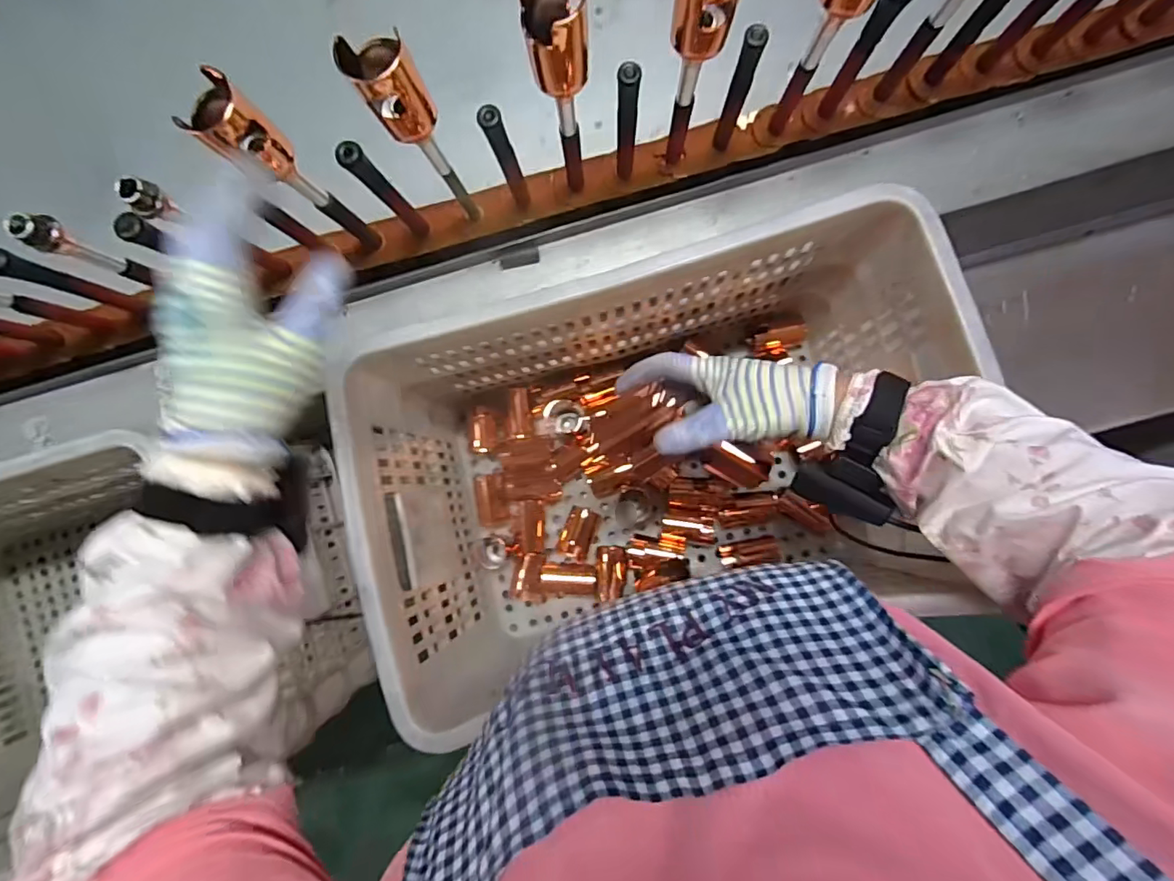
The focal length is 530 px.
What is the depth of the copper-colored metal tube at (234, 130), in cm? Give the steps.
Opposite edges: (195, 103), (297, 173)
True size ~ 8.4 cm
Apparent size = sqrt((297 - 195)**2 + (173 - 103)**2) = 124 px
Distance = focal length * true size / apparent size = 530 * 8.4 / 124 = 35.9 cm
